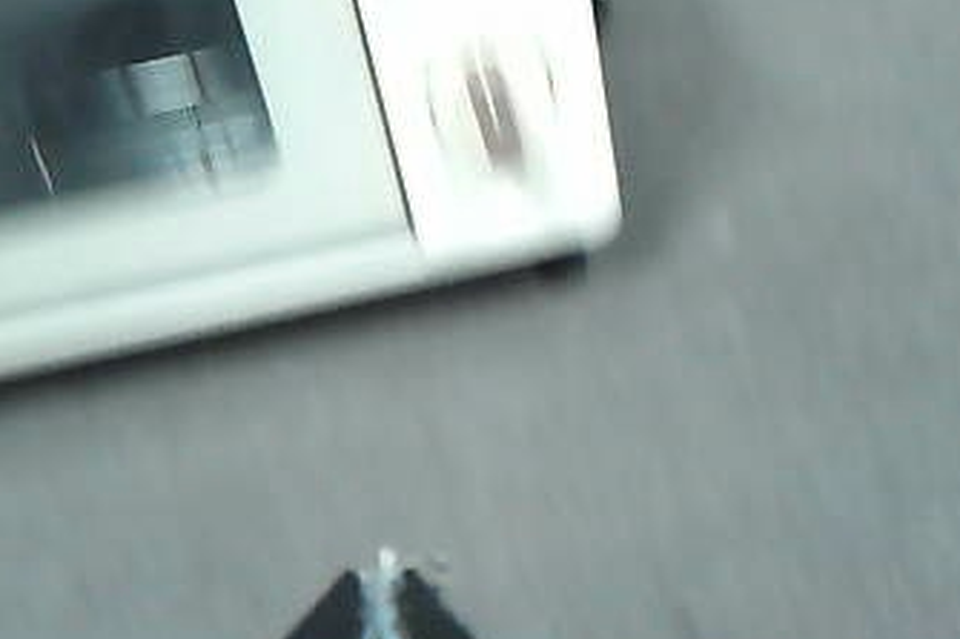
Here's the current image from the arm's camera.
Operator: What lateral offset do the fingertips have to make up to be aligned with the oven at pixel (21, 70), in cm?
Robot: left: 10.2
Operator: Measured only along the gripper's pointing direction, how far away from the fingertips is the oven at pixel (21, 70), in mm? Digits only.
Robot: 255
